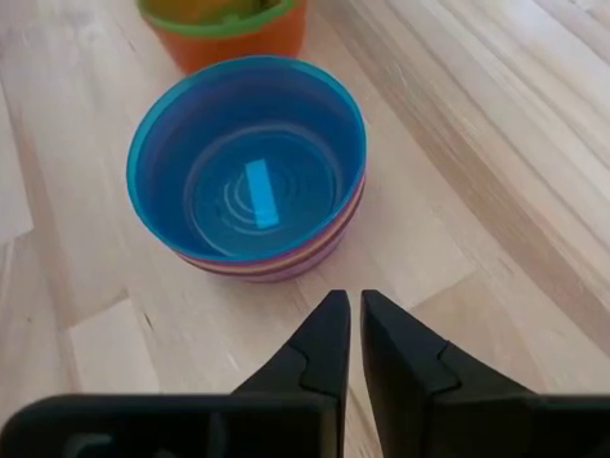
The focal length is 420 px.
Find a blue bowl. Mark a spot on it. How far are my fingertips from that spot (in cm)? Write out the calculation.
Where the fingertips would meet: pixel (361, 306), depth ≈ 10.9 cm
Blue bowl: pixel (247, 156), depth ≈ 24.9 cm
Ahead = object depth − fingertip depth = 24.9 − 10.9 = 14.0 cm
Right of the fingertips ≈ -5.4 cm
Down from the fingertips ≈ -6.6 cm
Distance = √(ahead² + right² + down²) = √(14.0² + (-5.4)² + (-6.6)²) = 16.4 cm
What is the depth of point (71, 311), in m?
0.249
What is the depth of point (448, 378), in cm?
6.3
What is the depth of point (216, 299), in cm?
24.3
